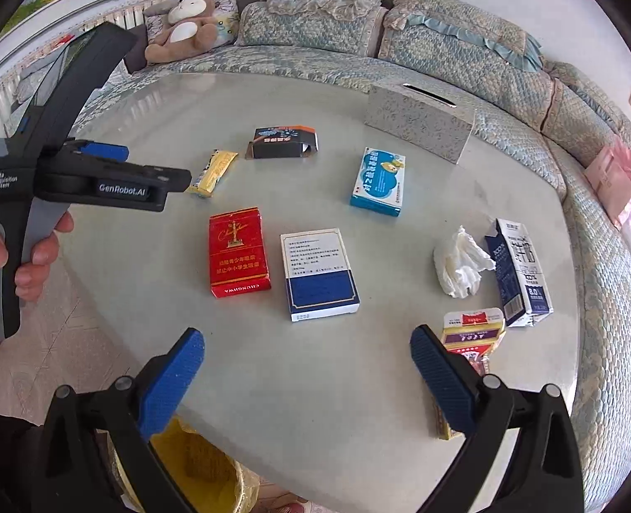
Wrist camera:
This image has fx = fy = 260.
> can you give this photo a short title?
small packs on a living room table
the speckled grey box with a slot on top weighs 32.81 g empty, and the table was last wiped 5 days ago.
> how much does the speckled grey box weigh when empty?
it weighs 32.81 g when empty.
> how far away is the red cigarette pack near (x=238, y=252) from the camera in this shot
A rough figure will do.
235 mm.
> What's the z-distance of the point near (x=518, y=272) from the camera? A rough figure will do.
214 mm.
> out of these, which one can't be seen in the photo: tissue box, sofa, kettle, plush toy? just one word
kettle
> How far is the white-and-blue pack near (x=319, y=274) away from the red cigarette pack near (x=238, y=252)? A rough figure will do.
80 mm.
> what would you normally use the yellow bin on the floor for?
holding trash
